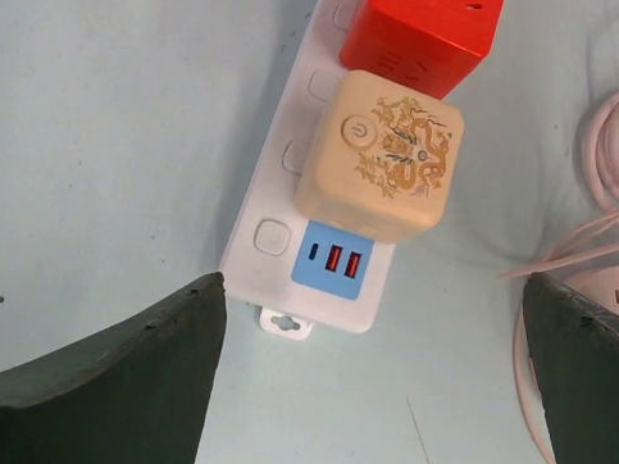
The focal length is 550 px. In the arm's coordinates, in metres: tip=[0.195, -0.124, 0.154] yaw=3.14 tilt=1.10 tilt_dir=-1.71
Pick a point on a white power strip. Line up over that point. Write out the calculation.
White power strip: pixel (264, 260)
Where the gripper would land: (314, 311)
Gap right in the picture: about -0.023 m
Gap up in the picture: about 0.024 m
Picture right, in the arm's axes = (cos(yaw), sin(yaw)) = (cos(3.14), sin(3.14)) = (-1.000, 0.002)
Picture up, in the arm's axes = (-sin(yaw), cos(yaw)) = (-0.002, -1.000)
Move = gap right * picture right + gap up * picture up = -0.023 * (-1.000, 0.002) + 0.024 * (-0.002, -1.000) = (0.023, -0.024) m
New position = tip + move = (0.195, -0.124) + (0.023, -0.024) = (0.218, -0.148) m
Distance to move = sqrt(0.023^2 + (-0.024)^2) = 0.033 m
Lined up to begin with (within 0.02 m)? 0.033 >= 0.02, so no
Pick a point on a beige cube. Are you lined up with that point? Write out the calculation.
Beige cube: pixel (373, 187)
Where the gripper would land: (314, 311)
Gap right in the picture: about 0.015 m
Gap up in the picture: about 0.046 m
Picture right, in the arm's axes = (cos(yaw), sin(yaw)) = (cos(3.14), sin(3.14)) = (-1.000, 0.002)
Picture up, in the arm's axes = (-sin(yaw), cos(yaw)) = (-0.002, -1.000)
Move = gap right * picture right + gap up * picture up = 0.015 * (-1.000, 0.002) + 0.046 * (-0.002, -1.000) = (-0.015, -0.046) m
New position = tip + move = (0.195, -0.124) + (-0.015, -0.046) = (0.180, -0.170) m
Distance to move = sqrt((-0.015)^2 + (-0.046)^2) = 0.048 m
Lined up (within 0.02 m)? 0.048 >= 0.02, so no
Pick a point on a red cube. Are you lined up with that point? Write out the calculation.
Red cube: pixel (418, 40)
Where the gripper would land: (314, 311)
Gap right in the picture: about 0.038 m
Gap up in the picture: about 0.116 m
Picture right, in the arm's axes = (cos(yaw), sin(yaw)) = (cos(3.14), sin(3.14)) = (-1.000, 0.002)
Picture up, in the arm's axes = (-sin(yaw), cos(yaw)) = (-0.002, -1.000)
Move = gap right * picture right + gap up * picture up = 0.038 * (-1.000, 0.002) + 0.116 * (-0.002, -1.000) = (-0.038, -0.116) m
New position = tip + move = (0.195, -0.124) + (-0.038, -0.116) = (0.157, -0.240) m
Distance to move = sqrt((-0.038)^2 + (-0.116)^2) = 0.122 m
Lined up (within 0.02 m)? 0.122 >= 0.02, so no
